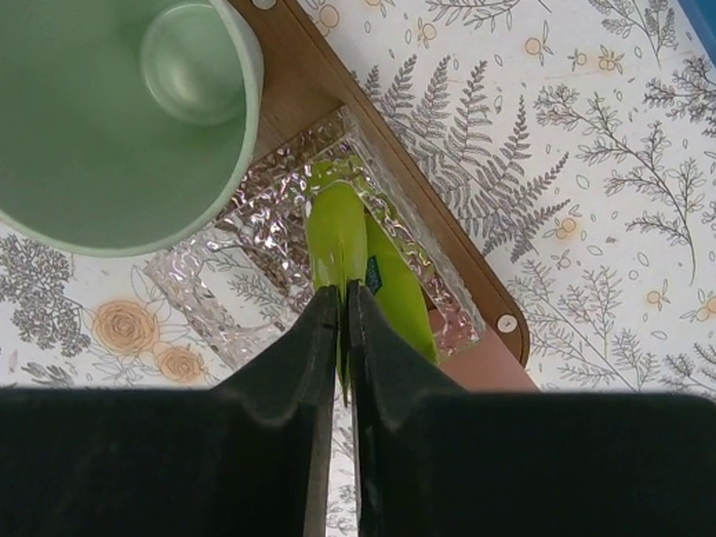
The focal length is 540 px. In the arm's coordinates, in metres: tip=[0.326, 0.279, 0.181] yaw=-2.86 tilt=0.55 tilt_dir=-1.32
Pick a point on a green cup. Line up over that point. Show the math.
Green cup: at (88, 75)
Spot straight below the gripper: (343, 296)
Offset right in the picture ≈ -0.099 m
Offset up in the picture ≈ 0.055 m
Picture right, in the arm's axes = (cos(yaw), sin(yaw)) = (cos(-2.86), sin(-2.86)) = (-0.961, -0.278)
Picture up, in the arm's axes = (-sin(yaw), cos(yaw)) = (0.278, -0.961)
Move = offset right × picture right + offset up × picture up = -0.099 × (-0.961, -0.278) + 0.055 × (0.278, -0.961) = (0.110, -0.025) m
Target = tip + move = (0.326, 0.279) + (0.110, -0.025) = (0.436, 0.254) m
Length of the move = √(0.110² + (-0.025)²) = 0.113 m
Lined up before moving (within 0.02 m)? 0.113 ≥ 0.02, so no
